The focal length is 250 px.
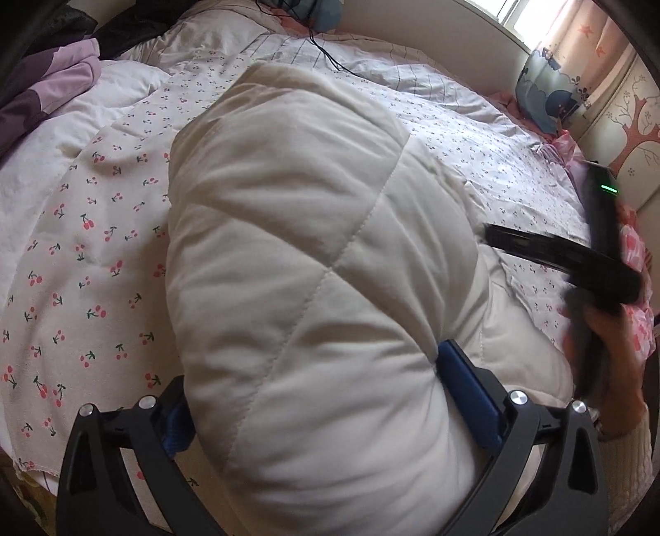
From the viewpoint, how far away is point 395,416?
0.07 metres

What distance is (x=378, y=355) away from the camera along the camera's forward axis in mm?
75

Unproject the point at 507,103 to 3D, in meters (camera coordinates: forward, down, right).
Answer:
(0.834, -0.893, 0.913)

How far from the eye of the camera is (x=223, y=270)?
0.240 ft

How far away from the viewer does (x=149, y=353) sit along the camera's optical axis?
5.46 inches

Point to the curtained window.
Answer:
(578,24)

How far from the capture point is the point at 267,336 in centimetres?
6.8

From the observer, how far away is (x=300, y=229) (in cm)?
7.7

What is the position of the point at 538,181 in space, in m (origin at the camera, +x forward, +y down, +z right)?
(0.570, -0.305, 0.675)

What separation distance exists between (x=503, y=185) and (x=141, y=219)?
0.61 meters

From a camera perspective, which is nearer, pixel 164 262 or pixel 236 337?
pixel 236 337

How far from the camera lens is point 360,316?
7.6 cm

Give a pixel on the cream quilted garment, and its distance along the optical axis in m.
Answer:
(297, 230), 0.077 m

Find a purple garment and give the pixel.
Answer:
[62, 74]

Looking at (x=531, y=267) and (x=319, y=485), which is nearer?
(x=319, y=485)

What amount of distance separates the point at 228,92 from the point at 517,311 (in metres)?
0.37

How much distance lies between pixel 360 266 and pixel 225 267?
0.04 m

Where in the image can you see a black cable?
(325, 54)

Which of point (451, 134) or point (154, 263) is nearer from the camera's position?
point (154, 263)

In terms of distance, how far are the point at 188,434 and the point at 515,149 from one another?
0.97 meters

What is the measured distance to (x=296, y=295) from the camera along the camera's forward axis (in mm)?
72

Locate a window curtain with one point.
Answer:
(544, 95)
